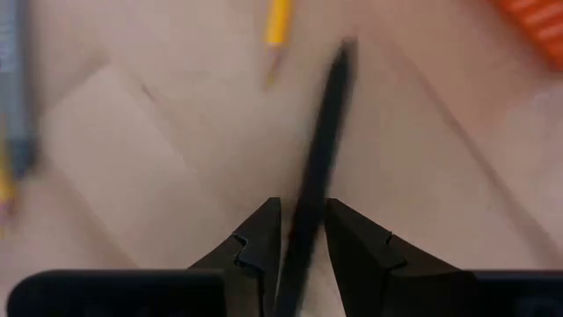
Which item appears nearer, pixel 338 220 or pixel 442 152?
pixel 338 220

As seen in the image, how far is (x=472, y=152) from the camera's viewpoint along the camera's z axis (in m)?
0.110

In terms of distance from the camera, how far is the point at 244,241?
2.78 inches

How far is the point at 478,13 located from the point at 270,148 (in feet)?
0.311

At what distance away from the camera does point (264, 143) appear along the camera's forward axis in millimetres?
109

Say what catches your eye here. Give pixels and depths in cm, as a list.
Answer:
- black pen [321,132]: 10.9 cm
- shaft [307,202]: 10.9 cm

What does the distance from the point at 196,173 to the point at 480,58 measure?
0.386ft

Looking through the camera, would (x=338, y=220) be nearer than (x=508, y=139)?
Yes

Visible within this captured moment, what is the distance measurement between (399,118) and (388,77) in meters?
0.016

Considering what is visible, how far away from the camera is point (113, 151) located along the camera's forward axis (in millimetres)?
109

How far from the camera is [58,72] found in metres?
0.108

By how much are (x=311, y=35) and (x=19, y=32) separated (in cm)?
10.9

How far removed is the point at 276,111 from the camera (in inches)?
4.28

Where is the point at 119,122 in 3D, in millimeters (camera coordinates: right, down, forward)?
(-61, -14, 108)

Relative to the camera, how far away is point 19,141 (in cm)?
10.4

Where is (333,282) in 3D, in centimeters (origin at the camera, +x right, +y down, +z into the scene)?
(2.1, 4.7, 11.1)

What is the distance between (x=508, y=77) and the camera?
4.30 inches
